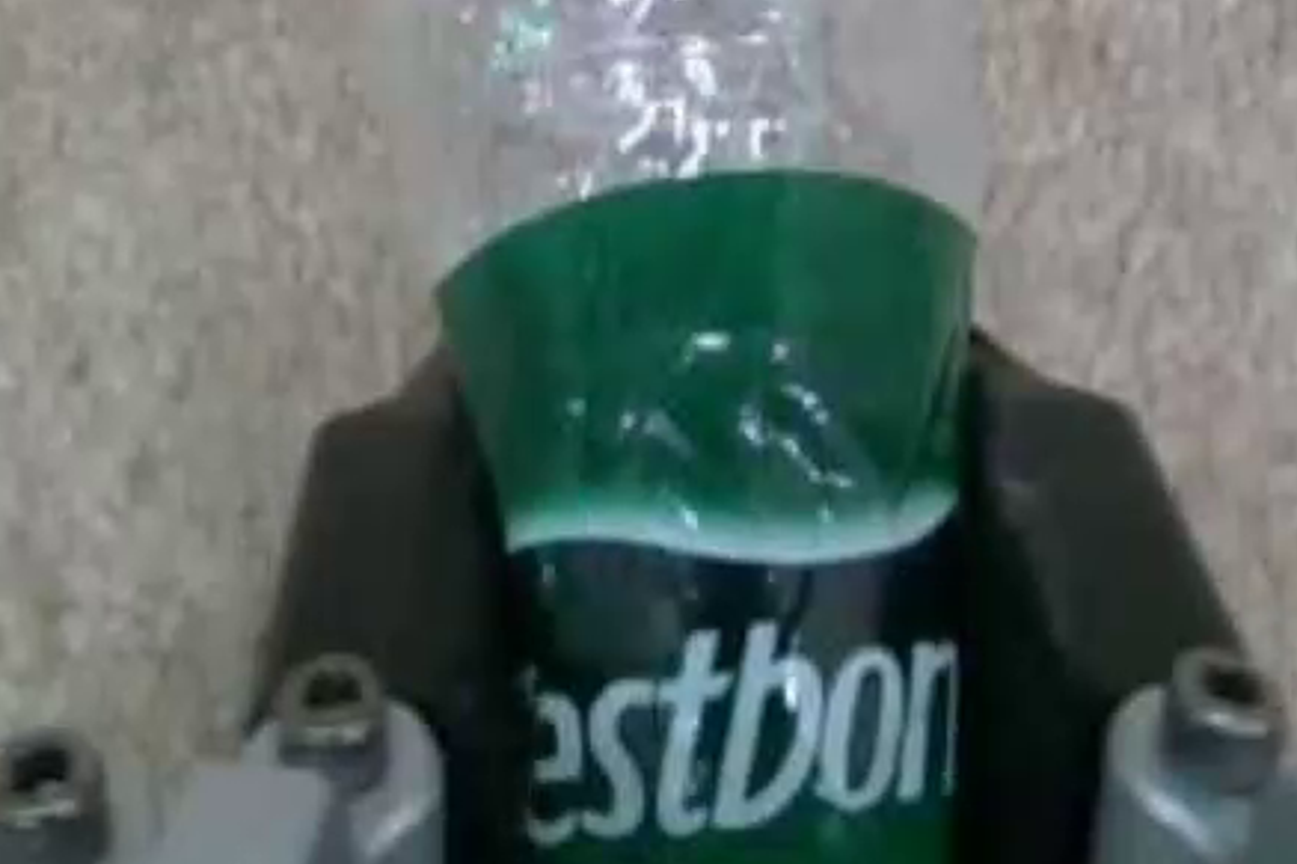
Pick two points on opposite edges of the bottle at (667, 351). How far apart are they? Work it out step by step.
Actual span ≈ 3.8 cm
Endpoints: (456, 354), (963, 348)
Apparent span = √((963 - 456)² + (354 - 348)²) = 507 px
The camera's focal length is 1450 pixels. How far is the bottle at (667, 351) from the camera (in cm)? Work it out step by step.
Depth = focal length · actual span / apparent span = 1450 · 3.8 / 507 = 10.9 cm
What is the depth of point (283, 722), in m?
0.09
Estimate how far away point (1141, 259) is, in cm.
15.3
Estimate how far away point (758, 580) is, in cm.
9.8
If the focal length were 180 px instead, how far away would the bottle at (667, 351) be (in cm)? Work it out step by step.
Depth = focal length · actual span / apparent span = 180 · 3.8 / 507 = 1.3 cm
